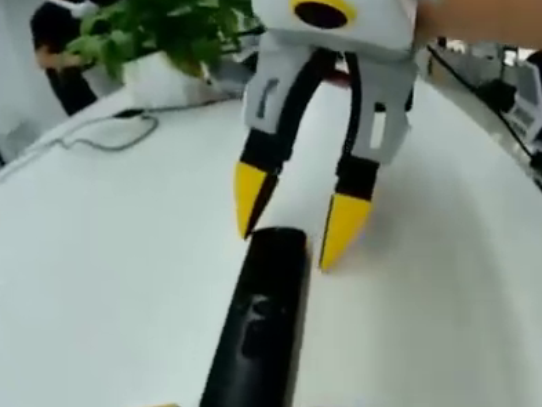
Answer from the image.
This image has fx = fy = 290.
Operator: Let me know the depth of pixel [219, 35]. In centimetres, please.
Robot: 50.9 centimeters
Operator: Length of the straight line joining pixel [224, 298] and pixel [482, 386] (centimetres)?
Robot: 17.1 centimeters
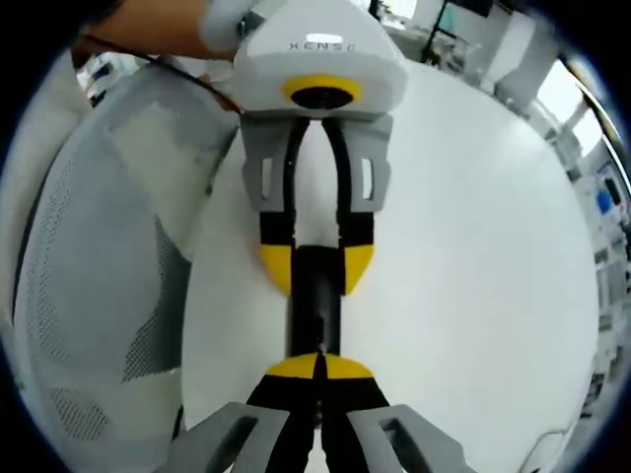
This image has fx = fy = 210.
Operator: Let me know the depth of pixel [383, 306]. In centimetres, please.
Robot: 17.4 centimeters
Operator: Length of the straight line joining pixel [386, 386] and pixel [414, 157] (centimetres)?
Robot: 26.9 centimeters
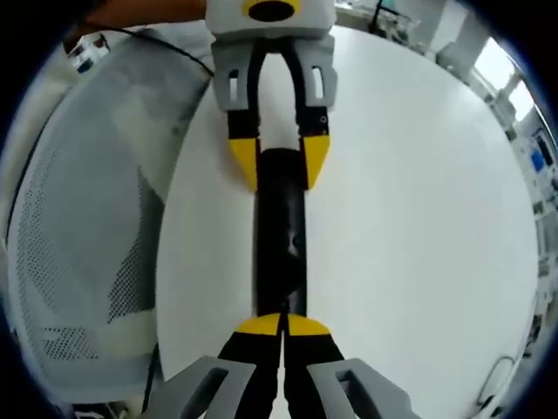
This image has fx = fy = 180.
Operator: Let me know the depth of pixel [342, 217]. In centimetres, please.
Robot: 15.4 centimeters
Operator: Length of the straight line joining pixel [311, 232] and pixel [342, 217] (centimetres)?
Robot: 3.1 centimeters
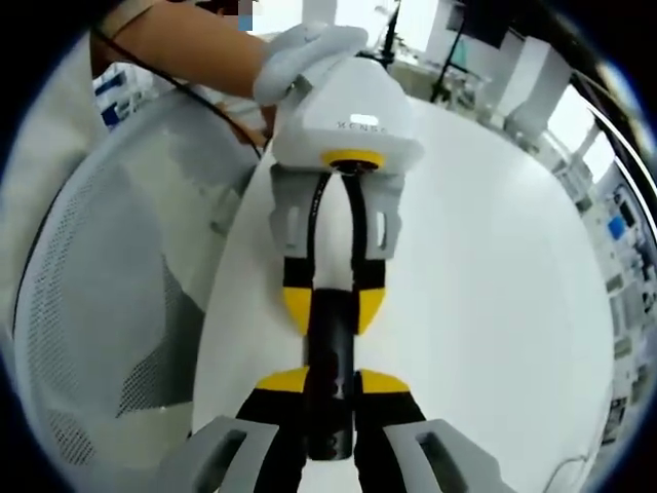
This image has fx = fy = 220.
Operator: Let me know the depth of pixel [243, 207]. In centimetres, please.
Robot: 24.1 centimeters
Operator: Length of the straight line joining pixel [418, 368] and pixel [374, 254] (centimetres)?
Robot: 12.4 centimeters
